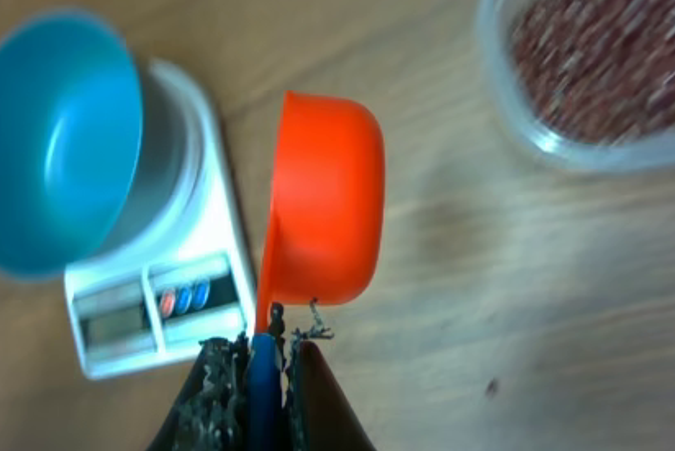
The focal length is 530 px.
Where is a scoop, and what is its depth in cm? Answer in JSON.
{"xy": [328, 169], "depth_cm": 13.4}
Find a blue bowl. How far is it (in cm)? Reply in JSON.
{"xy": [48, 125], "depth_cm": 40.3}
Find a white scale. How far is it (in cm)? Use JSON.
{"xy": [158, 296], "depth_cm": 37.4}
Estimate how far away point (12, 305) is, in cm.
46.2
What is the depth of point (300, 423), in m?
0.064
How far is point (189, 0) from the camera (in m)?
0.431
